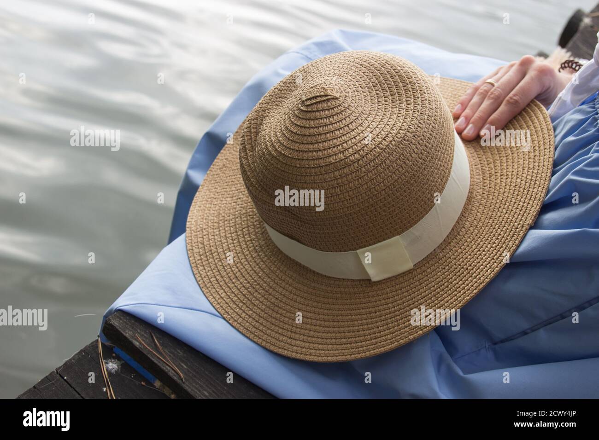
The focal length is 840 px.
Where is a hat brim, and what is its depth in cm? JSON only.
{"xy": [363, 302], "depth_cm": 74.4}
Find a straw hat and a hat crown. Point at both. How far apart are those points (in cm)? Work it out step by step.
Straw hat: at (361, 209), depth ≈ 70.2 cm
Hat crown: at (349, 149), depth ≈ 69.8 cm
Gap across the image ≈ 5.1 cm
Depth gap = 70.2 − 69.8 = 0.4 cm
Total distance = √(gap across the image² + depth gap²) = √(5.1² + 0.4²) = 5.1 cm
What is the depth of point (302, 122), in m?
0.719
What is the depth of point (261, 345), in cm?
73.8
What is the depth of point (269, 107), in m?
0.784
